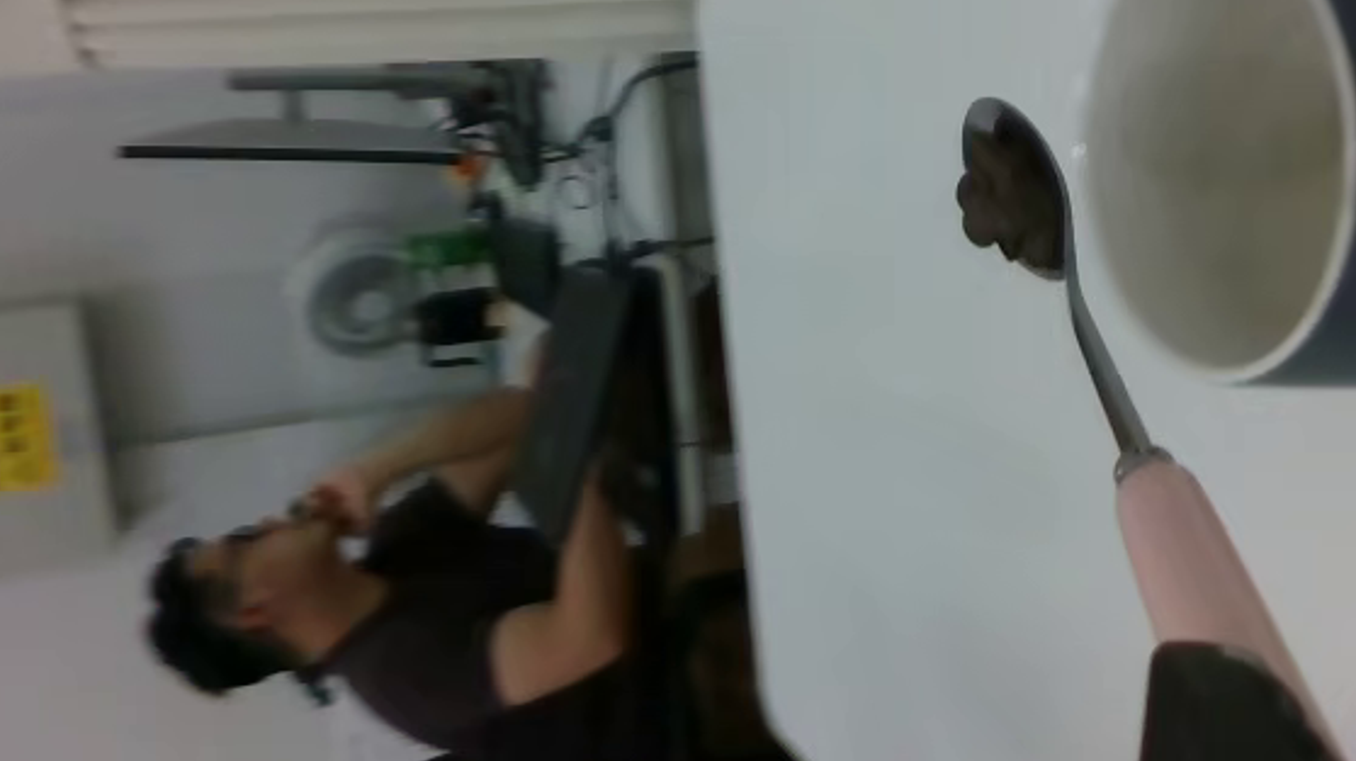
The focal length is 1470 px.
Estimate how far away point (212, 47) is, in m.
0.791
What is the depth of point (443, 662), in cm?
194.0
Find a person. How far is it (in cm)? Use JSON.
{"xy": [426, 630], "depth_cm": 194.6}
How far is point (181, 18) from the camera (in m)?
0.775
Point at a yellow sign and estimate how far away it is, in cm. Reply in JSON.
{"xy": [10, 441], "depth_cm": 282.5}
